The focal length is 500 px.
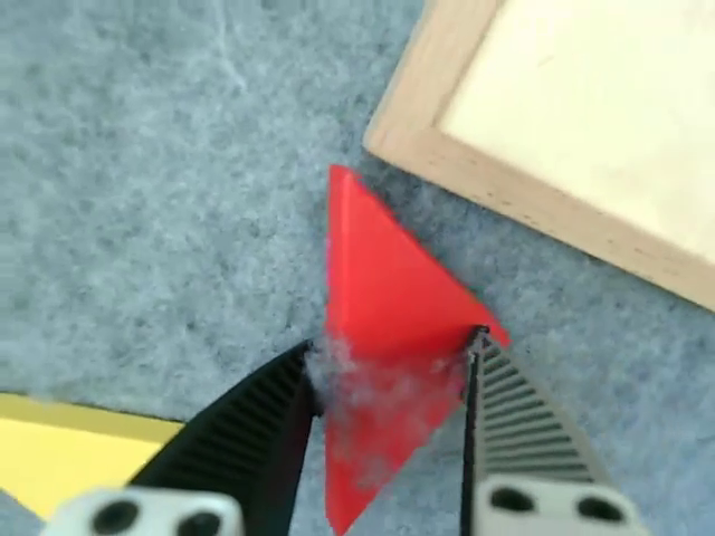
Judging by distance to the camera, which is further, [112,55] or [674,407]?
[674,407]

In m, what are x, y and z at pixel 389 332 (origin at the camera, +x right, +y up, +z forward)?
(0.007, -0.014, 0.113)

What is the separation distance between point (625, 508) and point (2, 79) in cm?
12.2

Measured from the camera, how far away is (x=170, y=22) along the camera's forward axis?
0.290ft

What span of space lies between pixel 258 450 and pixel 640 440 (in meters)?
0.134

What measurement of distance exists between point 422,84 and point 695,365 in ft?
0.395

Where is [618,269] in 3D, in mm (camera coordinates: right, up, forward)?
(65, 0, 125)

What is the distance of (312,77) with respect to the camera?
0.315 feet

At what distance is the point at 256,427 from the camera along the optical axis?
0.096 meters

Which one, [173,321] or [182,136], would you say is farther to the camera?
[173,321]

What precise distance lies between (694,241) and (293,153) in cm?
9.5

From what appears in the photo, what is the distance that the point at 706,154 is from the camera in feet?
0.352

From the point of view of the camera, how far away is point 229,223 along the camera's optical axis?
0.356 ft

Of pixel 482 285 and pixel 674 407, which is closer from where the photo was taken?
pixel 482 285

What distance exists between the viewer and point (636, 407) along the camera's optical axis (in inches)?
6.09

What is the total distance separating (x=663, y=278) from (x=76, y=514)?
129mm

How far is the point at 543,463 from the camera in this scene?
81 mm

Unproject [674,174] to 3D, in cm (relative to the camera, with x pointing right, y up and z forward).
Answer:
(6.8, 2.0, 10.9)

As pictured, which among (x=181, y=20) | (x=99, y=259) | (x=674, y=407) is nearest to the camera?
(x=181, y=20)

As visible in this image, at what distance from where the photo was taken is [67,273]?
0.109 m

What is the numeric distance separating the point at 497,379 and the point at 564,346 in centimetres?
4.4

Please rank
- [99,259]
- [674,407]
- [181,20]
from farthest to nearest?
[674,407], [99,259], [181,20]

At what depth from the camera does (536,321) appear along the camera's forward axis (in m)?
0.131
